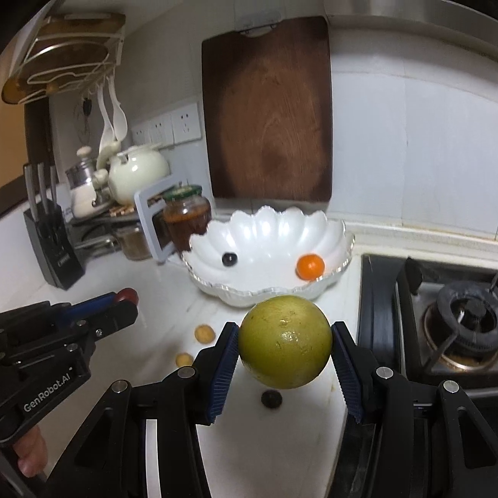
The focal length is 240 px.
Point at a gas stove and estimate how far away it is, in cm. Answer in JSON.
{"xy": [471, 348], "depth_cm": 19.3}
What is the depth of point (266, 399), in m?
0.212
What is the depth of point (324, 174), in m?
0.416
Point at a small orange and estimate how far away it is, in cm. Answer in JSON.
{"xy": [310, 267], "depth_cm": 36.4}
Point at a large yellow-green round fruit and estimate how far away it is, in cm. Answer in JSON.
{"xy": [284, 334], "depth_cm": 9.7}
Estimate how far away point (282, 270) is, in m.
0.413
